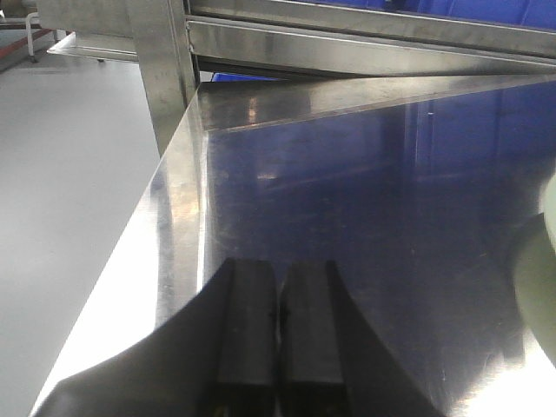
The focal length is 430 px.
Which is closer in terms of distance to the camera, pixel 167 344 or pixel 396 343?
pixel 167 344

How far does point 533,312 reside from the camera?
0.837 feet

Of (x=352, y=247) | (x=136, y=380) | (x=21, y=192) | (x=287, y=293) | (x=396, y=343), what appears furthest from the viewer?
(x=21, y=192)

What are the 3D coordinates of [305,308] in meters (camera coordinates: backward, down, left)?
(-0.088, 0.025, -0.008)

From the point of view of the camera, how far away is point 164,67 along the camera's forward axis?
1.726ft

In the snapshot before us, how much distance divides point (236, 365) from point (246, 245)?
0.223 meters

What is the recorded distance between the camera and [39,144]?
7.223ft

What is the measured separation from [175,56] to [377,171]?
0.947 ft

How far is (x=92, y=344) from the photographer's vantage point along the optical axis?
8.65 inches

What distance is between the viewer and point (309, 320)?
0.085 meters

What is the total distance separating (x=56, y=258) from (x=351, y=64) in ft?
4.392

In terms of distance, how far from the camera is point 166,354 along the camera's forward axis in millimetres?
70

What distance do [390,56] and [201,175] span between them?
33.9 centimetres

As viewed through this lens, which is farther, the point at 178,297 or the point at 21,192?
the point at 21,192

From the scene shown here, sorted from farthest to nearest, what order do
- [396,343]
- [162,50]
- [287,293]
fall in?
[162,50], [396,343], [287,293]

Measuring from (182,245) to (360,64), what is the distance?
1.273 ft

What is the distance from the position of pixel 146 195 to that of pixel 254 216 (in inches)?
3.39

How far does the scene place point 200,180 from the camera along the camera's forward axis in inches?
14.12

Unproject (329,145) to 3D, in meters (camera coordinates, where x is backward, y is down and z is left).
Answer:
(-0.424, -0.043, -0.061)

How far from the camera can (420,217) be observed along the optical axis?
32.0 cm

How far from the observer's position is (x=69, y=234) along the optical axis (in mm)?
1618

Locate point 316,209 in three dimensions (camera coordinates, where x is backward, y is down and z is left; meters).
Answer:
(-0.324, 0.016, -0.037)

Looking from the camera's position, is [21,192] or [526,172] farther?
[21,192]
